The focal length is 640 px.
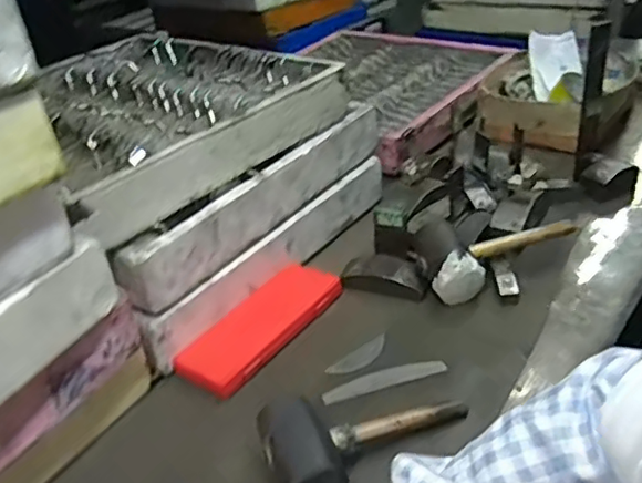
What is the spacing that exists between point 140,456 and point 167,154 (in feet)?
1.200

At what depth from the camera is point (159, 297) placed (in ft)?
2.678

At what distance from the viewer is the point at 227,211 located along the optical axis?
0.881 meters

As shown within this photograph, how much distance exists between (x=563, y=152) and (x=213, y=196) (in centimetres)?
73.6

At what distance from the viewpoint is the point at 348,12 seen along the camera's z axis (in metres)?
2.465

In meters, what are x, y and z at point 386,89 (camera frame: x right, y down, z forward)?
(0.158, -0.364, 1.539)

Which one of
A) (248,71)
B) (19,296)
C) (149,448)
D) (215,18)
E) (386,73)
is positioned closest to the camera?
(19,296)

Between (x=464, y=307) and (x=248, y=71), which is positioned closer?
(x=464, y=307)

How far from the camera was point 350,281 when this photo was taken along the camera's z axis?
37.42 inches

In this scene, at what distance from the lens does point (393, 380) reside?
0.808 m

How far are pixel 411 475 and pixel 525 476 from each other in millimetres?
78

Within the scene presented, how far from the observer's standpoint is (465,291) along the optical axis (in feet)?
2.935

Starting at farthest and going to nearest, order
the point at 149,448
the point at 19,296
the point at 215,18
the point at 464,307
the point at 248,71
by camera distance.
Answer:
the point at 215,18
the point at 248,71
the point at 464,307
the point at 149,448
the point at 19,296

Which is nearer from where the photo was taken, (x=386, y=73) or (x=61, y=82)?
(x=61, y=82)

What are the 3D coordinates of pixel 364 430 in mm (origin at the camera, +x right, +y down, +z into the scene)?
(48, 205, 699)

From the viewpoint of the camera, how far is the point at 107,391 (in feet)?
2.646

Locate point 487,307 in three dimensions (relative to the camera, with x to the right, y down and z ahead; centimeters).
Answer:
(23.2, 9.2, 89.4)

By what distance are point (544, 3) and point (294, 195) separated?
1.190 m

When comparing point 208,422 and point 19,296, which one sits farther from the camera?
point 208,422

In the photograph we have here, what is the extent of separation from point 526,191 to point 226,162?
49.1 cm

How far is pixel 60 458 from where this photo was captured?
0.750 meters

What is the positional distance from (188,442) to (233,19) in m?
1.758

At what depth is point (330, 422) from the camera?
2.533ft
